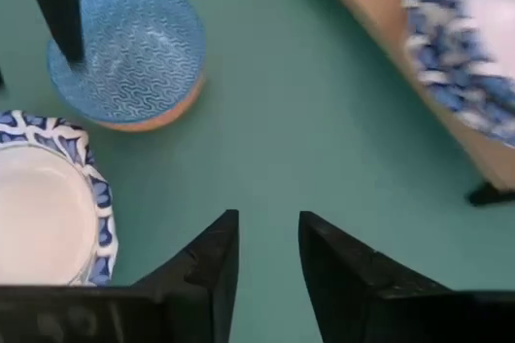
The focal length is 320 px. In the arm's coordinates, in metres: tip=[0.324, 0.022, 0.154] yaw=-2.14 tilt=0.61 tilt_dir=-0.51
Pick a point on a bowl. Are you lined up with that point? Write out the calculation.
Bowl: pixel (132, 88)
Going straight down, the gripper lands at: (259, 238)
Gap right in the picture ~ -0.102 m
Gap up in the picture ~ 0.117 m
Picture right, in the arm's axes = (cos(yaw), sin(yaw)) = (cos(-2.14), sin(-2.14)) = (-0.539, -0.842)
Picture up, in the arm's axes = (-sin(yaw), cos(yaw)) = (0.842, -0.539)
Move = gap right * picture right + gap up * picture up = -0.102 * (-0.539, -0.842) + 0.117 * (0.842, -0.539) = (0.153, 0.023) m
Goal = tip + move = (0.324, 0.022) + (0.153, 0.023) = (0.477, 0.045) m
Distance to move = sqrt(0.153**2 + 0.023**2) = 0.155 m
Lined up (within 0.02 m)? 0.155 >= 0.02, so no
